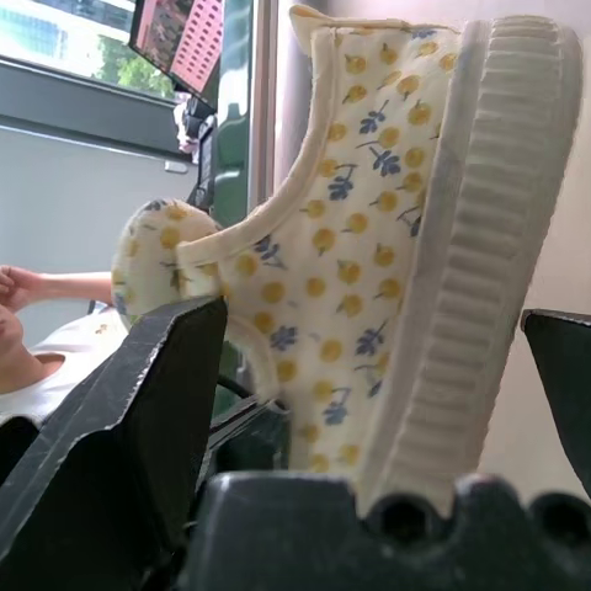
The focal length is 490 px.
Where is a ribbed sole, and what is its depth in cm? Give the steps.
Pixel: (517, 83)
Edge pixels: (416, 257), (528, 284)
Size in pixels = sqrt((528 - 416)^2 + (284 - 257)^2) = 115 px
Physical size ≈ 2.3 cm
Depth = focal length * physical size / size in pixels = 490 * 2.3 / 115 = 9.8 cm
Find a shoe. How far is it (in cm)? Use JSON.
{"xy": [373, 283], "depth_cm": 11.3}
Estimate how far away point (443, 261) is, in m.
0.10
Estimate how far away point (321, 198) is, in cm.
12.1
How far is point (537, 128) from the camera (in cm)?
9.7
